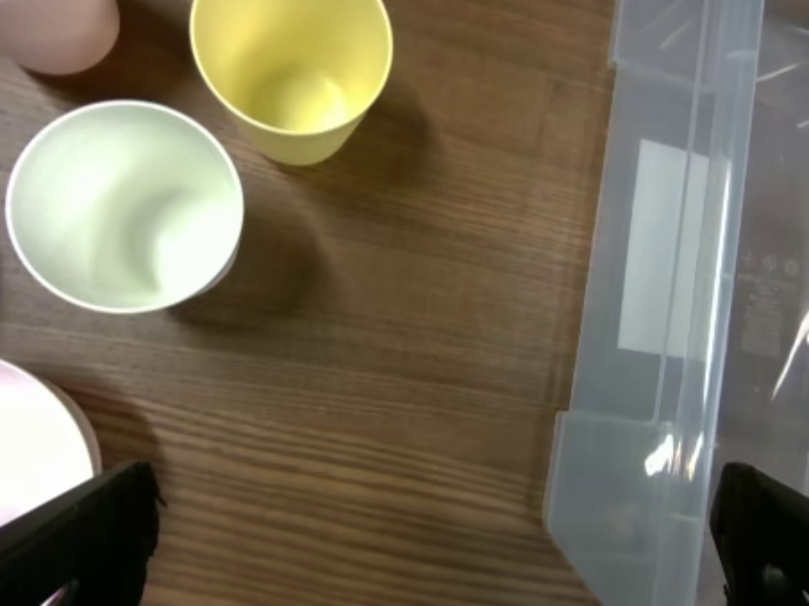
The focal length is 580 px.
<question>Say the move that gets the fingers lined up with the yellow cup near (291, 40).</question>
<answer>71 mm left and 55 mm up</answer>
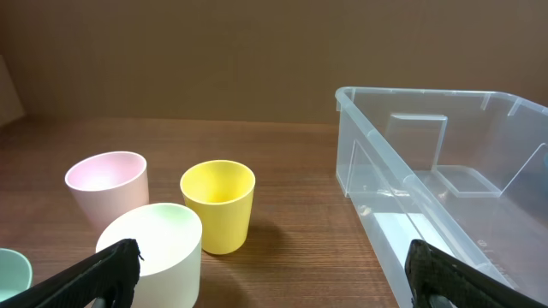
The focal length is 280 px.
<question>Say the move that gets the fingers lined up with the pale green cup near (15, 269).</question>
<answer>226 mm left and 124 mm down</answer>
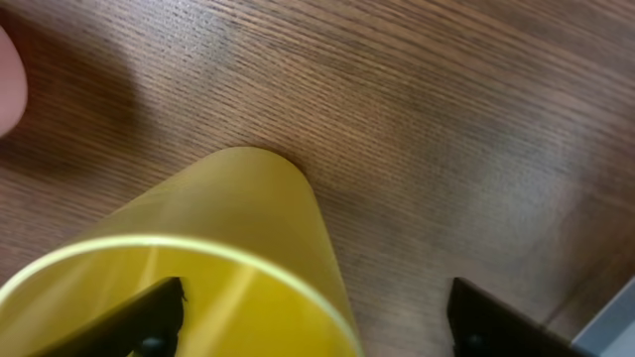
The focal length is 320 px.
<question>Say the move that gets the fingers lined up with the yellow cup near (223, 229).</question>
<answer>15 mm left and 40 mm up</answer>
